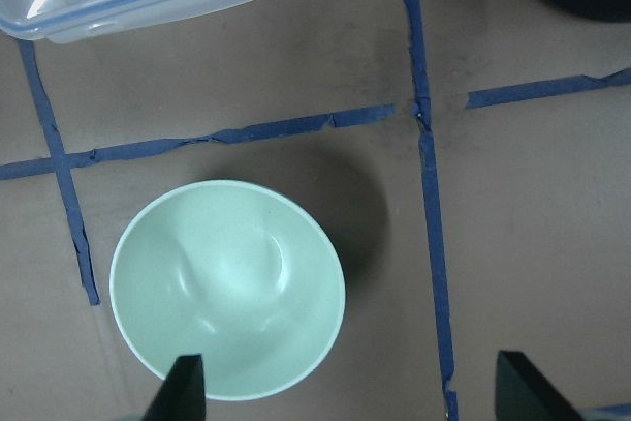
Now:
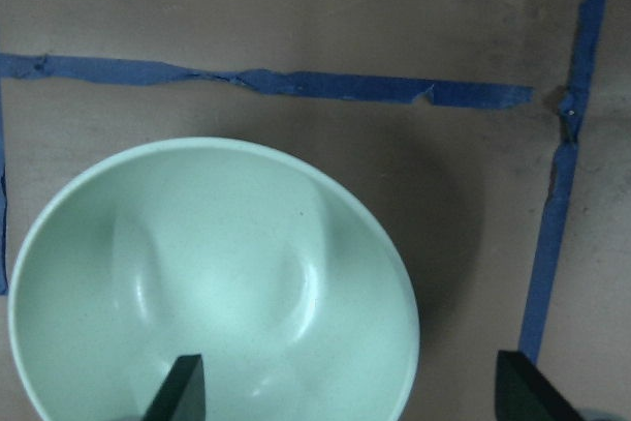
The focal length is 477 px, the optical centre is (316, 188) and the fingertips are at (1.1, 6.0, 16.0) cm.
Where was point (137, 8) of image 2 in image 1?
[143, 110]
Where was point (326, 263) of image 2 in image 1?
[291, 241]
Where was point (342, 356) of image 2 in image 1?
[312, 294]
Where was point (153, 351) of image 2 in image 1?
[199, 317]
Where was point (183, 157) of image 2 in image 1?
[189, 195]
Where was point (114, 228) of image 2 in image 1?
[158, 246]
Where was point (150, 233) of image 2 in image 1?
[180, 244]
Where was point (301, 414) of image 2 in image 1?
[295, 336]
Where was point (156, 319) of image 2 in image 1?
[196, 297]
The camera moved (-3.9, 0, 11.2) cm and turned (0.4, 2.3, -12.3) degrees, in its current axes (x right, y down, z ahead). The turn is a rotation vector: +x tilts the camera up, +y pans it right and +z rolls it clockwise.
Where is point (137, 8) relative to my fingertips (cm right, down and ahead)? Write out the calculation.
Match in image 1: (143, 110)
Lens distortion: small
Without the rotation = (143, 110) rotated by (-0.4, -2.3, 12.3) degrees = (142, 75)
Shift in y = 75 - 8 = 67 px
Pixels from centre = 75 - 188 = -113 px
Depth = (focal length · move down - pixels from centre · move ahead) / shift = (477 · 0 - (-113) · 11.2) / 67 = (0 - (-1265.6)) / 67 = 1265.6 / 67 = 18.9 cm
Right of the camera = (x - centre x) · depth / focal length = (137 - 316) · 18.9 / 477 = -7.1 cm
Down from the camera = (y - centre y) · depth / focal length = (8 - 188) · 18.9 / 477 = -7.1 cm
From the fingertips = (right, down, depth) - fingertips = (-7.1, -7.1, 18.9) - (1.1, 6.0, 16.0) = (-8.2, -13.1, 2.9) cm
Between the fingers? no
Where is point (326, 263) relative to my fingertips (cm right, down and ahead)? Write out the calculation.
Match in image 1: (291, 241)
Lens distortion: small
Without the rotation = (291, 241) rotated by (-0.4, -2.3, 12.3) degrees = (261, 236)
Shift in x = 261 - 326 = -65 px
Pixels from centre = 261 - 316 = -55 px
Depth = (focal length · move right - pixels from centre · move ahead) / shift = (477 · (-3.9) - (-55) · 11.2) / (-65) = (-1860.3 - (-616)) / (-65) = -1244.3 / (-65) = 19.1 cm
Right of the camera = (x - centre x) · depth / focal length = (326 - 316) · 19.1 / 477 = 0.4 cm
Down from the camera = (y - centre y) · depth / focal length = (263 - 188) · 19.1 / 477 = 3.0 cm
From the fingertips = (right, down, depth) - fingertips = (0.4, 3.0, 19.1) - (1.1, 6.0, 16.0) = (-0.7, -3.0, 3.1) cm
Between the fingers? no
